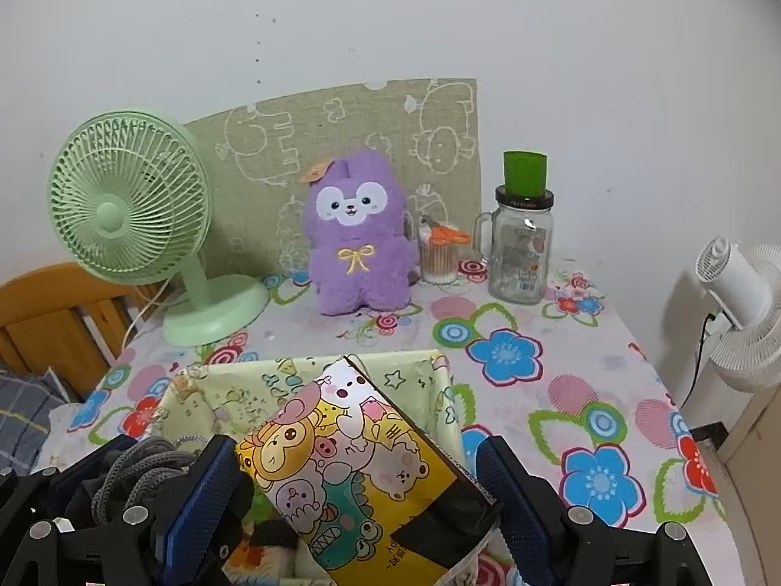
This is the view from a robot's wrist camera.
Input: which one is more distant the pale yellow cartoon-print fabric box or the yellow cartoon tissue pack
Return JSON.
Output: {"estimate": "pale yellow cartoon-print fabric box"}
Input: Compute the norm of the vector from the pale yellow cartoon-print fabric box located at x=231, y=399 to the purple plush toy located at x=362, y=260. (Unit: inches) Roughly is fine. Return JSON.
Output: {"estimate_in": 10}
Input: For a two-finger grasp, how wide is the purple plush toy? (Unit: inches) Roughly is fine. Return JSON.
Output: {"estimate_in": 5}
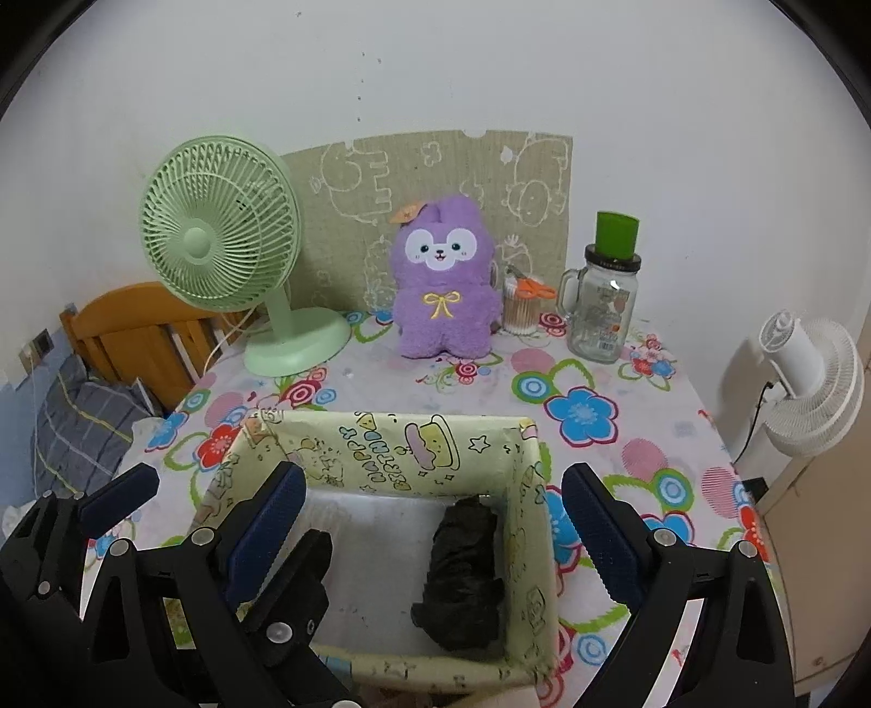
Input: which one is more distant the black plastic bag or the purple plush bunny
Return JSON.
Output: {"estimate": "purple plush bunny"}
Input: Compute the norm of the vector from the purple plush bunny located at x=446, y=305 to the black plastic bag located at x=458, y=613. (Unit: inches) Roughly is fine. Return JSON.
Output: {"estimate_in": 13}
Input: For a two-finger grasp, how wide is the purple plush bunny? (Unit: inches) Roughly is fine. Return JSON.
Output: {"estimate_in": 5}
